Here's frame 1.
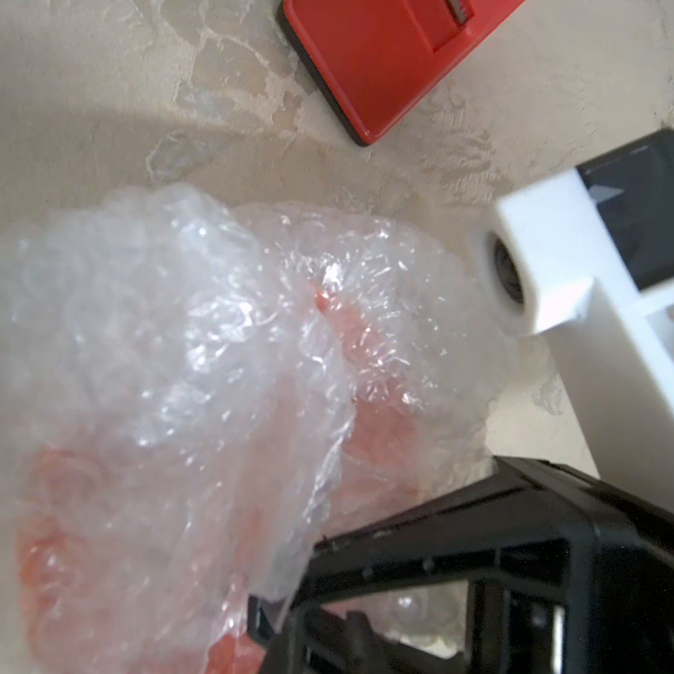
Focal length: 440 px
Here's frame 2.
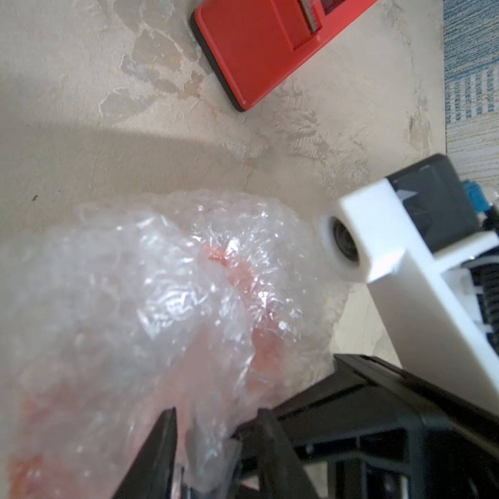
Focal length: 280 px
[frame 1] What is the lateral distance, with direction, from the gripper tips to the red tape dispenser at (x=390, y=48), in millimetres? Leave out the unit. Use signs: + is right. 22
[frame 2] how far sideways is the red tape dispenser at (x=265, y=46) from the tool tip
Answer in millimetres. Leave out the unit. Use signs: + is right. 25
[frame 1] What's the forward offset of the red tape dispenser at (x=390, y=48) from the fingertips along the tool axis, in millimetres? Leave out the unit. 131
